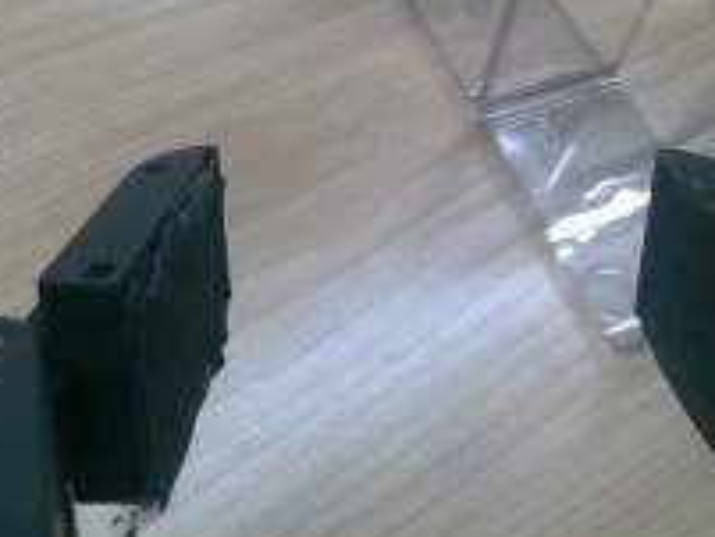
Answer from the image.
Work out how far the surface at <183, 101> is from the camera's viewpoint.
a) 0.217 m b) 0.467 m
a
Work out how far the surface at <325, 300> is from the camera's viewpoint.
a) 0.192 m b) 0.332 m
a
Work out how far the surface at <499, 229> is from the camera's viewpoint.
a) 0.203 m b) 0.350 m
a
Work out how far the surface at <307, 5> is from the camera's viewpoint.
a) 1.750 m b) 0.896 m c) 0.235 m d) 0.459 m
c
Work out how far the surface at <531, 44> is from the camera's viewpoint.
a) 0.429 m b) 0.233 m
b
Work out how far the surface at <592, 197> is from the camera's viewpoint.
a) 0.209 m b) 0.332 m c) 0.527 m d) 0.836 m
a
